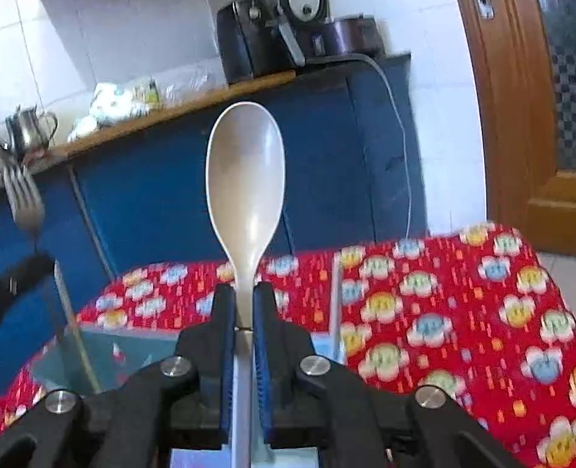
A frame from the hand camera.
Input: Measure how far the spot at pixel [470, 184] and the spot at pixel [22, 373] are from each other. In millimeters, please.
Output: approx 1499 mm
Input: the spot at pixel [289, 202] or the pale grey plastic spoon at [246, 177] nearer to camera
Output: Pretty sure it's the pale grey plastic spoon at [246, 177].
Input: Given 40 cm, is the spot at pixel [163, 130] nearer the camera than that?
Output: No.
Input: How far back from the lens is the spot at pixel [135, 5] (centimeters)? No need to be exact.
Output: 105 cm.
